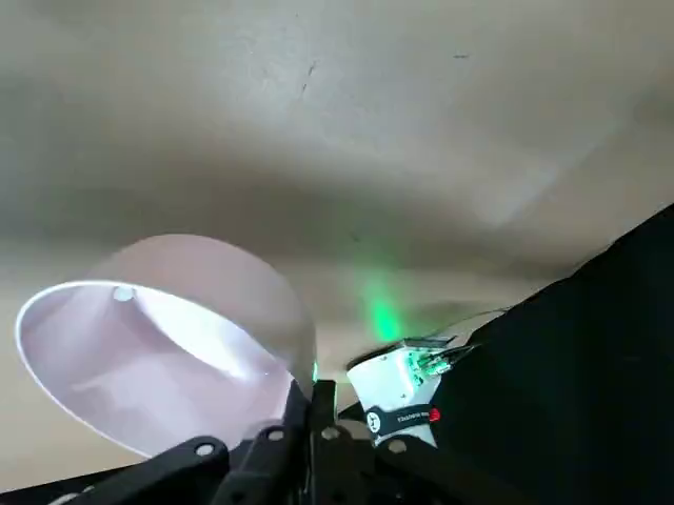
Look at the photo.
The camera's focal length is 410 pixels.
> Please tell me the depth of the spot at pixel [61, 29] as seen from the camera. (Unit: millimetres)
196
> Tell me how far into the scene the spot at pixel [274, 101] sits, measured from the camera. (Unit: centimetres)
26.2
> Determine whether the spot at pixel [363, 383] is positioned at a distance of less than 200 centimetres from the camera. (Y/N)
Y
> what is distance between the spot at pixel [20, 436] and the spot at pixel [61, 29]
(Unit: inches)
27.4
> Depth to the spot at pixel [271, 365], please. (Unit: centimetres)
20.8
